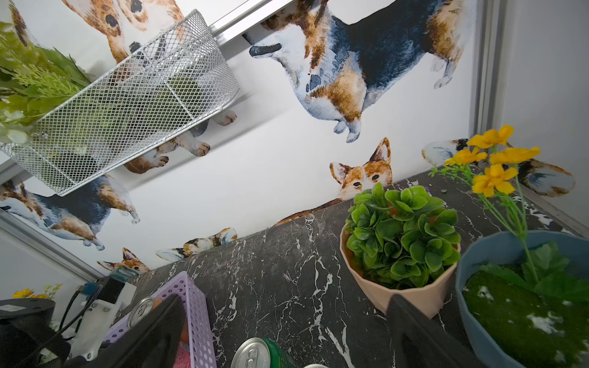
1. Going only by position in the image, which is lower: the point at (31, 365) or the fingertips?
The point at (31, 365) is lower in the image.
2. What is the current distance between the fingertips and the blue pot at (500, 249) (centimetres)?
Approximately 27 cm.
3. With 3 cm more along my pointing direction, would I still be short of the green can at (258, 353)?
Yes
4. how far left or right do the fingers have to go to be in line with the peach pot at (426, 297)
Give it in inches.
6 in to the right, approximately.
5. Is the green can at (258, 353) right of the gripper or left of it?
Left for the green can at (258, 353).
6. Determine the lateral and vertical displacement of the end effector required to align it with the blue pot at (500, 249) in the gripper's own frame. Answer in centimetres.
The sideways and vertical offset from the gripper's axis to the blue pot at (500, 249) is 23 cm to the right and 7 cm down.
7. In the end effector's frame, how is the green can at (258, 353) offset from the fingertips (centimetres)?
The hand-frame displacement from the fingertips to the green can at (258, 353) is 3 cm to the left, 19 cm down and 8 cm forward.
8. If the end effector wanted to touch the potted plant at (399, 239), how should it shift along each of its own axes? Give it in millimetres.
It's 130 mm to the right, 69 mm down and 126 mm forward.
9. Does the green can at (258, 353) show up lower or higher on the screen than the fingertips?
The green can at (258, 353) is lower in the photo.
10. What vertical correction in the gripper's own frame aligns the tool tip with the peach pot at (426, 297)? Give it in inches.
The gripper's vertical error to the peach pot at (426, 297), expressed in its own frame, is 4 in down.
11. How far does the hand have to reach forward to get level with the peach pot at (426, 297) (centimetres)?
Around 9 cm to go.
